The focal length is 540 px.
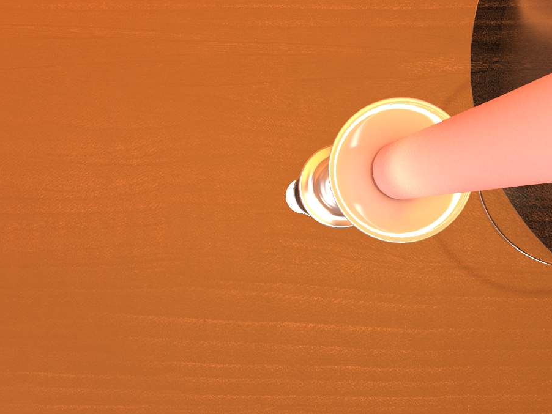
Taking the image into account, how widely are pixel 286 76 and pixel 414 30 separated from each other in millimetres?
70

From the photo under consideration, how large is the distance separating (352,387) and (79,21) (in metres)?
0.24

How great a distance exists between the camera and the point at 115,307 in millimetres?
281

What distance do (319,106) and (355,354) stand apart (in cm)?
13

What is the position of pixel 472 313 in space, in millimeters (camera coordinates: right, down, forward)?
(102, 55, 283)

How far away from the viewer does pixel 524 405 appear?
28 centimetres

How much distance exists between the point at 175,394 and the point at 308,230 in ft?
0.36

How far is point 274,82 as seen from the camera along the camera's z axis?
0.92 feet

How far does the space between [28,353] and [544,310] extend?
0.27 meters

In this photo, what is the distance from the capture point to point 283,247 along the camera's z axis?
28cm

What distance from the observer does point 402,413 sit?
28 centimetres

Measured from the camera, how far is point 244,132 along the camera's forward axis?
0.28 meters

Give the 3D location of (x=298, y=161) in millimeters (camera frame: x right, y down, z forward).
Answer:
(12, -24, 282)

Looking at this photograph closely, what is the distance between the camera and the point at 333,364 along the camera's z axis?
28cm

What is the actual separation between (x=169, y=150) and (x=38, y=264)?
0.30ft

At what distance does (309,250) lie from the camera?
28cm

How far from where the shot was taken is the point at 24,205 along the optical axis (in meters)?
0.28

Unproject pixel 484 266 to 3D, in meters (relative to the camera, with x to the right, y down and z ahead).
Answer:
(0.11, 0.03, 0.28)
